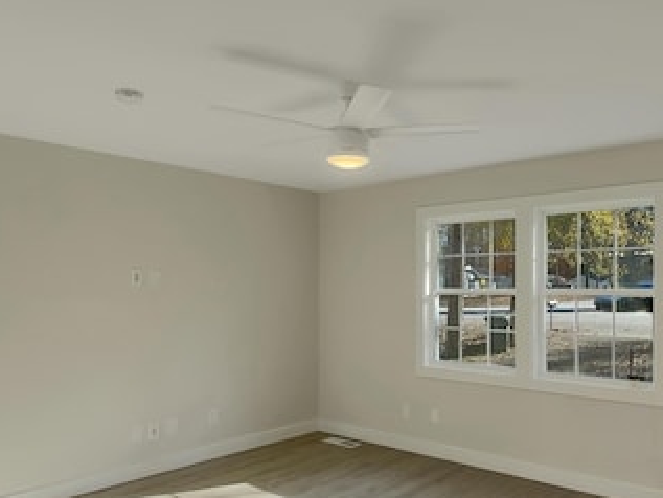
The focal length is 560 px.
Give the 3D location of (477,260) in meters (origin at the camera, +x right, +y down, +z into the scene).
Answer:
(1.34, 0.11, 4.87)

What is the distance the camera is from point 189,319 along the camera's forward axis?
5086mm

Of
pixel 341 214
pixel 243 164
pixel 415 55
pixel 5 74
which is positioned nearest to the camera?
pixel 415 55

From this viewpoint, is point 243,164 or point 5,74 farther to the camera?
point 243,164

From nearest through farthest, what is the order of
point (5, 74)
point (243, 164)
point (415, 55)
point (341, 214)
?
point (415, 55) < point (5, 74) < point (243, 164) < point (341, 214)

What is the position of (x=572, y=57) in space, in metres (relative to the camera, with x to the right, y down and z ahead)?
(1.10, -0.85, 2.47)

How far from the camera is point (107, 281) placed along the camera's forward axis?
4685 mm

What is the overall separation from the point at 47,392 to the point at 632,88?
432 centimetres

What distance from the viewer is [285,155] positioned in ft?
14.8

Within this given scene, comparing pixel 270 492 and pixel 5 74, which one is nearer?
pixel 5 74

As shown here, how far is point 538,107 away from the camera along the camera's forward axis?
314cm

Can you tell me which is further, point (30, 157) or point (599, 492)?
point (30, 157)

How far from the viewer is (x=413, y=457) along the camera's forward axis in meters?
4.85

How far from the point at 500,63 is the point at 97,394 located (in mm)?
3776

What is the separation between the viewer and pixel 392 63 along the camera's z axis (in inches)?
106

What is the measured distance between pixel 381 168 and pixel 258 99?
1.74m

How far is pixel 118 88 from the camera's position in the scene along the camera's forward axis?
10.8 ft

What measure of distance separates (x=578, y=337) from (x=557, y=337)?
0.58 ft

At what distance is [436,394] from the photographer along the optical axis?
192 inches

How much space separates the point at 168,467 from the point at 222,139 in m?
2.76

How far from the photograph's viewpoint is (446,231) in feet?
16.9

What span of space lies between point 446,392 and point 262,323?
6.29 feet

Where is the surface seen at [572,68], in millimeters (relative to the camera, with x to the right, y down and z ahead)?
(1146, -844, 2577)
